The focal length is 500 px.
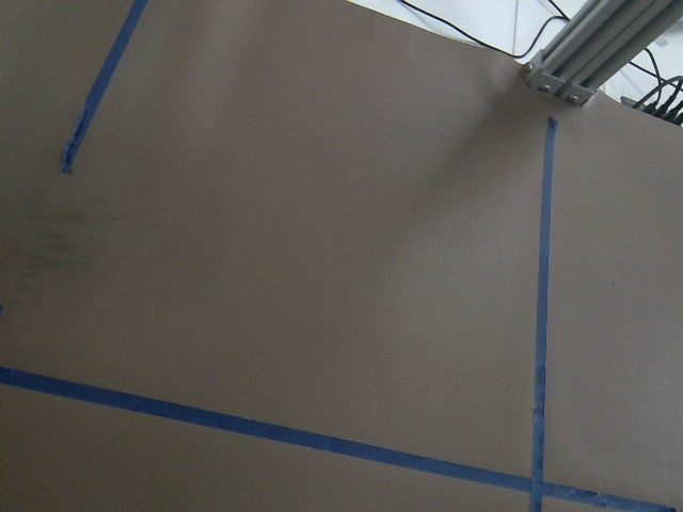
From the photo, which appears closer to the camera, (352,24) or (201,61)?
(201,61)

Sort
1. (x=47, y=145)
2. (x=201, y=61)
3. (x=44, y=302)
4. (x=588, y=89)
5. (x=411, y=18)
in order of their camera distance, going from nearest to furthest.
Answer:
(x=44, y=302) < (x=47, y=145) < (x=201, y=61) < (x=588, y=89) < (x=411, y=18)

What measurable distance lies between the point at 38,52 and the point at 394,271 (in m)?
0.326

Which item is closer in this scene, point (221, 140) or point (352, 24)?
point (221, 140)

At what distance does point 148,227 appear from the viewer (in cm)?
36.2

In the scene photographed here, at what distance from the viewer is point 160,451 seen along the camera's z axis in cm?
31.8

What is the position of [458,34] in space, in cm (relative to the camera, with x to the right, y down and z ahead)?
(15.3, -29.5, 65.2)

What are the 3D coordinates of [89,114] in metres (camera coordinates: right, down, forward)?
(-0.193, -0.110, 0.377)

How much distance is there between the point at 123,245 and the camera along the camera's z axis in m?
0.353

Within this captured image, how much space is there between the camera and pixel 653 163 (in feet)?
1.698

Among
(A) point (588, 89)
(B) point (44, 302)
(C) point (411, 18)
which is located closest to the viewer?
(B) point (44, 302)

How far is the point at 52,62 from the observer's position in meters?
0.383

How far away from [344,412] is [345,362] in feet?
0.116

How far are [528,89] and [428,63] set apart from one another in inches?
4.31

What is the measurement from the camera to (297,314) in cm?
36.9

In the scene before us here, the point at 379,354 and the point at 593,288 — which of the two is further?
the point at 593,288

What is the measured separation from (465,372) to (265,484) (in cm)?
17.0

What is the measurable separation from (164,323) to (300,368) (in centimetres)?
10.0

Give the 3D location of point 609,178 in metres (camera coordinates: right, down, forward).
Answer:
(0.267, -0.080, 0.495)

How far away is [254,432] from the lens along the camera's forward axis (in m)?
0.335

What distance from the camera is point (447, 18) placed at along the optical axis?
65.6cm

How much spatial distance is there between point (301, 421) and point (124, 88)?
29.1 centimetres

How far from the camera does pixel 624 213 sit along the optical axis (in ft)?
1.591
